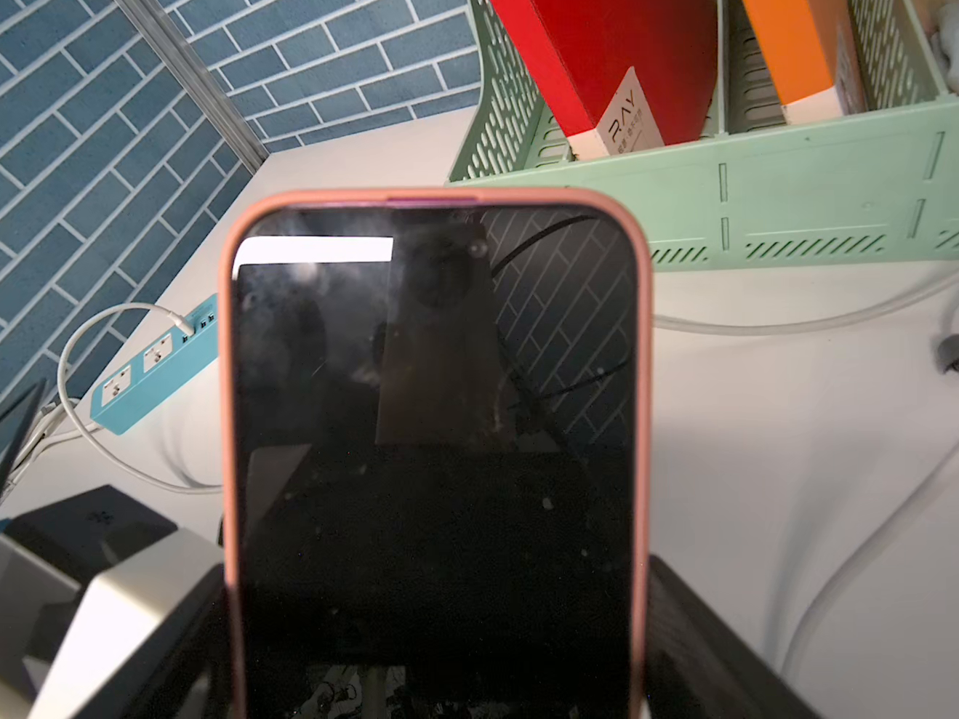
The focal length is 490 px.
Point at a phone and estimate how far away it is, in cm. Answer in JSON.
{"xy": [438, 320], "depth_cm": 8.0}
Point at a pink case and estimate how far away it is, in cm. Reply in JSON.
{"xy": [336, 196], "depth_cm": 7.9}
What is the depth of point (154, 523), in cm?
11.6
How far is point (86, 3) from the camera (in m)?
0.62
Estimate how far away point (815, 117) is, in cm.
23.0
